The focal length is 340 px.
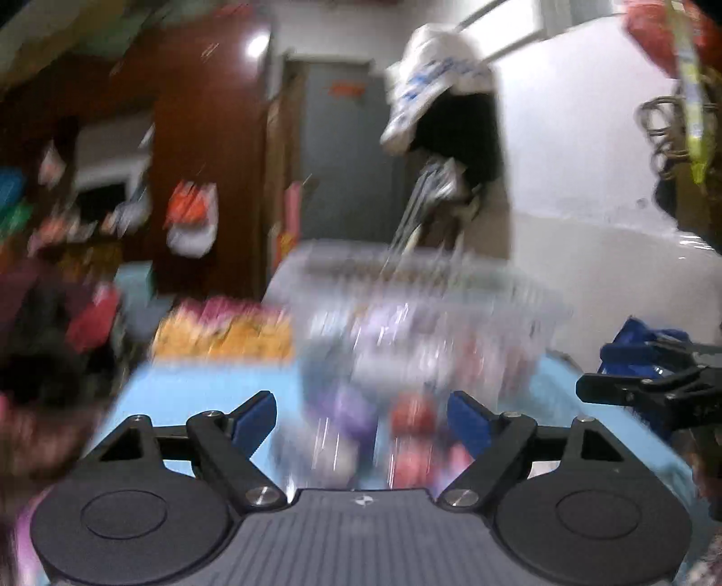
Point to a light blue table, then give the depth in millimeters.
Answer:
[189, 392], 311 millimeters

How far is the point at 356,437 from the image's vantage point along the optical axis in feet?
0.779

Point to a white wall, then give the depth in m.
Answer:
(586,158), 0.738 m

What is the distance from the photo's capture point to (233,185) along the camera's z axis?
6.575ft

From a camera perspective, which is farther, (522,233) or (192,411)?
(522,233)

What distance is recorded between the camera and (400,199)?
8.516 ft

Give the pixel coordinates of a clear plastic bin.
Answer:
(518, 302)

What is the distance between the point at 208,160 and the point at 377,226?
1394mm

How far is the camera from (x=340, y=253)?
1.369 feet

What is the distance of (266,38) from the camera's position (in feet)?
5.358

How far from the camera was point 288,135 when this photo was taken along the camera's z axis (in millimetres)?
2314

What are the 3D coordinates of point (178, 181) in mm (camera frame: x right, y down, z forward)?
(-1230, -939, 1901)

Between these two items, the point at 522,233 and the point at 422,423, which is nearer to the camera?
the point at 422,423

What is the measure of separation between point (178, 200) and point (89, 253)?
889 mm

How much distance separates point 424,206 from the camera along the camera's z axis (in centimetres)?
175.0

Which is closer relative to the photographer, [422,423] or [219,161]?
[422,423]

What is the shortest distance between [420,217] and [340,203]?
928 millimetres

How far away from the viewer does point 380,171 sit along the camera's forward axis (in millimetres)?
2475

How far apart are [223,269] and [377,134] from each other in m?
1.560

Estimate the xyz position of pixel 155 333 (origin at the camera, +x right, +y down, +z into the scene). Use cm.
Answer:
(-72.7, 5.0, 103.1)
